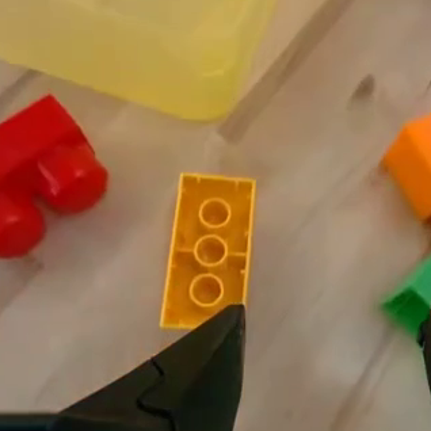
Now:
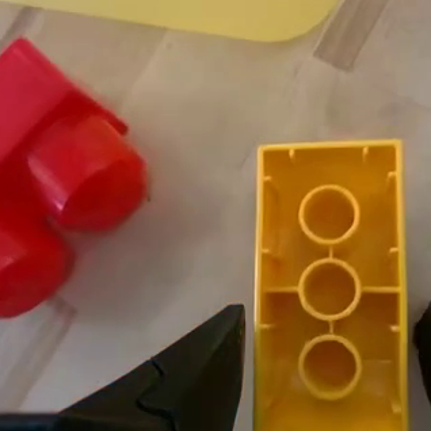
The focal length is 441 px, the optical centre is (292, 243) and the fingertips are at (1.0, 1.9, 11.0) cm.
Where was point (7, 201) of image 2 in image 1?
[16, 186]
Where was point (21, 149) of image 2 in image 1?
[37, 156]
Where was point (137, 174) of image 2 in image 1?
[104, 181]
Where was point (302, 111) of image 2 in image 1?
[206, 160]
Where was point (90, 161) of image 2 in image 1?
[78, 170]
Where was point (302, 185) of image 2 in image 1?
[202, 196]
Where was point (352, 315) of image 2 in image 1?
[221, 265]
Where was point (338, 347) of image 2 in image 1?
[212, 280]
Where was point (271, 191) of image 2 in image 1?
[185, 197]
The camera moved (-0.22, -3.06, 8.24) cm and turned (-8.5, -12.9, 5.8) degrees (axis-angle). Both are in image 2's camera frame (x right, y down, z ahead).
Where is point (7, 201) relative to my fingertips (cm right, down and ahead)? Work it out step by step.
Match in image 1: (16, 186)
Lens distortion: small
With the camera's turn undone = (16, 186) rotated by (8.5, 12.9, -5.8) degrees = (127, 149)
Disparity in x = 127 - 7 = 120 px
Pixels from centre = 127 - 292 = -165 px
Depth = (focal length * move right - pixels from centre * move ahead) / disparity = (441 * (-0.22) - (-165) * 8.24) / 120 = (-97.02 - (-1359.6)) / 120 = 1262.58 / 120 = 10.5 cm
Right of the camera = (x - centre x) * depth / focal length = (7 - 292) * 10.5 / 441 = -6.8 cm
Down from the camera = (y - centre y) * depth / focal length = (201 - 243) * 10.5 / 441 = -1.0 cm
From the fingertips = (right, down, depth) - fingertips = (-6.8, -1.0, 10.5) - (1.0, 1.9, 11.0) = (-7.8, -2.9, -0.5) cm
Between the fingers? no
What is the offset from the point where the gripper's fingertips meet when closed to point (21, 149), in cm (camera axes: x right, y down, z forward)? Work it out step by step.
Match in image 1: (37, 156)
Lens distortion: small
With the camera's turn undone = (37, 156) rotated by (8.5, 12.9, -5.8) degrees = (140, 118)
Disparity in x = 140 - 21 = 119 px
Pixels from centre = 140 - 292 = -152 px
Depth = (focal length * move right - pixels from centre * move ahead) / disparity = (441 * (-0.22) - (-152) * 8.24) / 119 = (-97.02 - (-1252.48)) / 119 = 1155.46 / 119 = 9.7 cm
Right of the camera = (x - centre x) * depth / focal length = (21 - 292) * 9.7 / 441 = -6.0 cm
Down from the camera = (y - centre y) * depth / focal length = (149 - 243) * 9.7 / 441 = -2.1 cm
From the fingertips = (right, down, depth) - fingertips = (-6.0, -2.1, 9.7) - (1.0, 1.9, 11.0) = (-7.0, -4.0, -1.3) cm
Between the fingers? no
